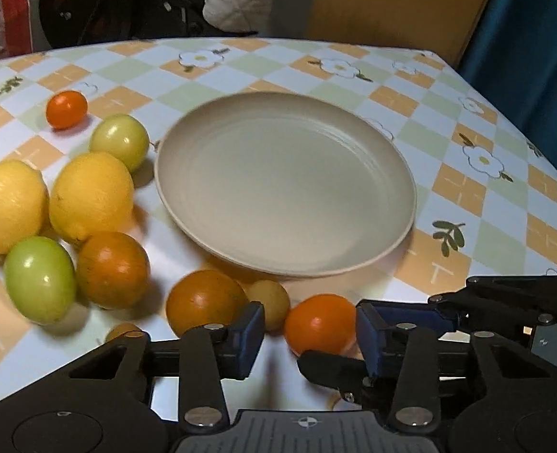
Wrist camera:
### Less than 0.1 m from the camera: is that where the point at (44, 303) is? Write 1 for yes and 0 for no.
0

### how much behind the point at (92, 364) is the point at (297, 236)
Measure in m. Number only.
0.164

### how far away is the point at (92, 364) from the point at (44, 303)
Measure in m. Number only.
0.108

### What distance is the point at (431, 200) from the camera at, in m? Number only.
0.295

### Give me the depth of the point at (352, 339). Measure in m. Number only.
0.182

### What's the camera depth reading for the point at (63, 321), in m? Number only.
0.181

### is the point at (493, 62) closer than 0.9 m to the camera
Write 1 for yes and 0 for no.
1

